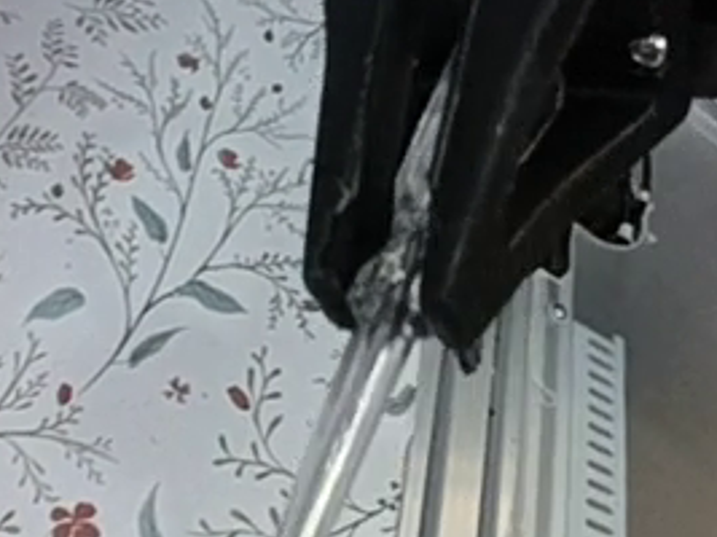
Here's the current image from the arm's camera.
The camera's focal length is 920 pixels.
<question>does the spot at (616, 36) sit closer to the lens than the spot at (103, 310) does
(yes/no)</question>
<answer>Yes</answer>
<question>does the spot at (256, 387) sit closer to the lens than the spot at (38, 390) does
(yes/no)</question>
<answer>No</answer>
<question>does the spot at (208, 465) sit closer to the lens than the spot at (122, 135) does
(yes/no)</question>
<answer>Yes</answer>
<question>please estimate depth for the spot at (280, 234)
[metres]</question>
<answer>0.409 m</answer>
